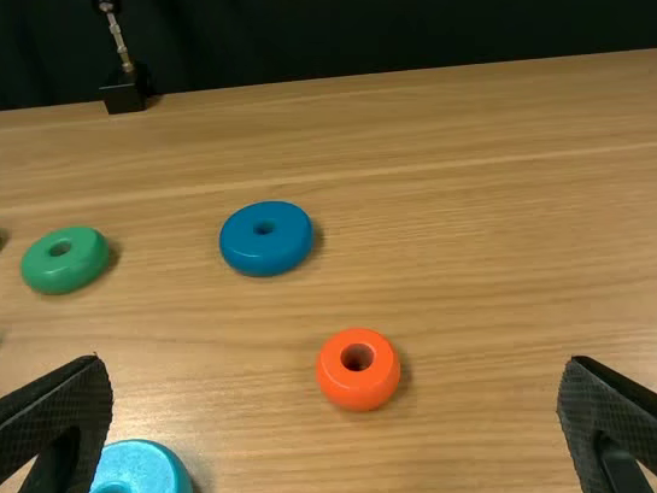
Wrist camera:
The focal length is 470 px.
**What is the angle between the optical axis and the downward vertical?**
49 deg

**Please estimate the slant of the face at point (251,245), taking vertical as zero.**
85 deg

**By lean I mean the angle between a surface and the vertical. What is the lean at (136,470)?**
89 deg

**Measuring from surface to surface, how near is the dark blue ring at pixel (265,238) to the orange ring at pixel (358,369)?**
8 cm

